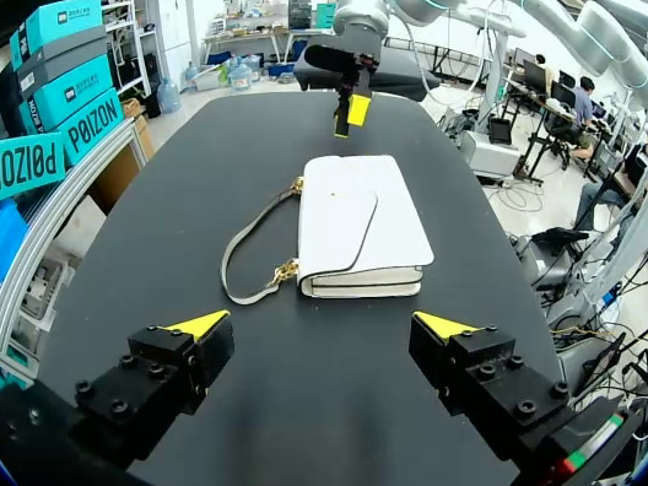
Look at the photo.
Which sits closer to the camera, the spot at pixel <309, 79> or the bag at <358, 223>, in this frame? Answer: the bag at <358, 223>
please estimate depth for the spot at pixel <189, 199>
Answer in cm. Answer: roughly 39.5 centimetres
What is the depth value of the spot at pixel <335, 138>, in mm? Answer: roughly 531 millimetres
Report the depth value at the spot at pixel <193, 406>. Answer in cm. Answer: roughly 6.7 centimetres
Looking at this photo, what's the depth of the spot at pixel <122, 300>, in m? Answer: roughly 0.265 metres
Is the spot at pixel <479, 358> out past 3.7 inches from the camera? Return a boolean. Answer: false
